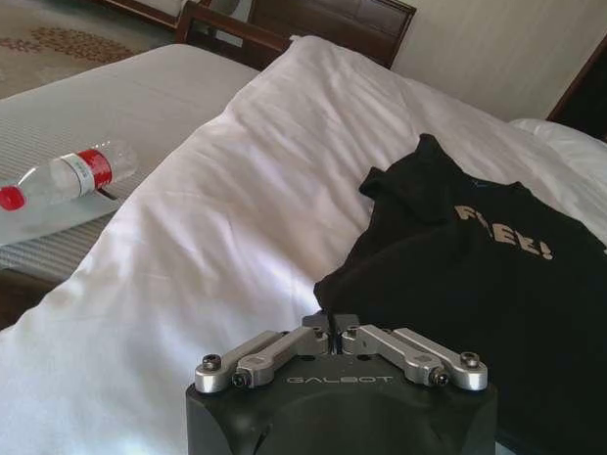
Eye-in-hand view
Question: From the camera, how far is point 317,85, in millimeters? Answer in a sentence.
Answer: From where the picture was taken, point 317,85 is about 979 millimeters away.

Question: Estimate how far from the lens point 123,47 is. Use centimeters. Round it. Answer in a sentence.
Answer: The distance from the camera to point 123,47 is 267 centimeters.

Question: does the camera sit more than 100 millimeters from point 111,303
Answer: Yes.

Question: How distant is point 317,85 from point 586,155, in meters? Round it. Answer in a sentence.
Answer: The distance separating point 586,155 and point 317,85 is roughly 1.02 meters.

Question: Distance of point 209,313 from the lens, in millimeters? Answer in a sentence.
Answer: The range from the camera to point 209,313 is 278 millimeters.

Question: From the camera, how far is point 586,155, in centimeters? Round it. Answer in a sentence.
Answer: Measured from the camera, point 586,155 is 133 centimeters away.

